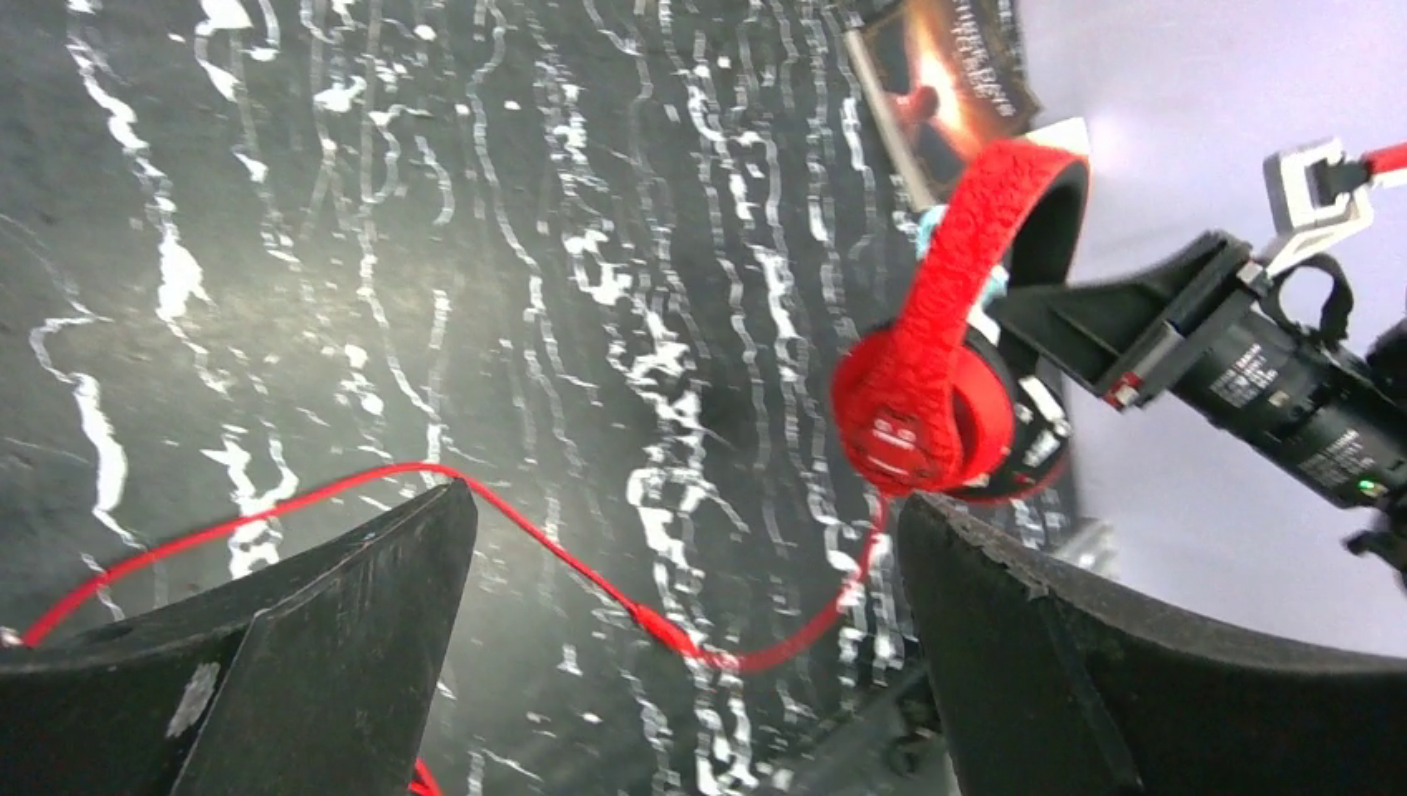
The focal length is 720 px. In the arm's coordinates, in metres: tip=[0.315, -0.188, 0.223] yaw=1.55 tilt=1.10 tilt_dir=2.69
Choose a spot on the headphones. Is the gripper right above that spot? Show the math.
Headphones: at (949, 413)
Where the gripper would land: (378, 467)
Error right in the picture ≈ 0.191 m
Error up in the picture ≈ 0.025 m
Picture right, in the arm's axes = (cos(yaw), sin(yaw)) = (cos(1.55), sin(1.55)) = (0.021, 1.000)
Picture up, in the arm's axes = (-sin(yaw), cos(yaw)) = (-1.000, 0.021)
Move = error right · picture right + error up · picture up = 0.191 · (0.021, 1.000) + 0.025 · (-1.000, 0.021) = (-0.021, 0.192) m
Target = tip + move = (0.315, -0.188) + (-0.021, 0.192) = (0.294, 0.004) m
Distance to move = √((-0.021)² + 0.192²) = 0.193 m
Lined up (within 0.02 m)? 0.193 ≥ 0.02, so no
